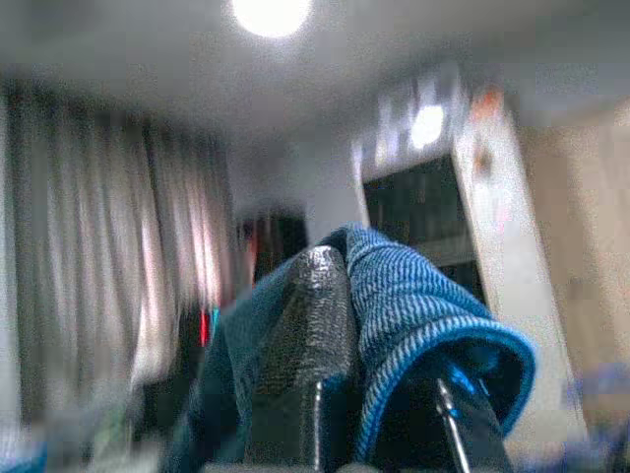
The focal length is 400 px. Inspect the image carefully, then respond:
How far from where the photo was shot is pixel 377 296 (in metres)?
0.072
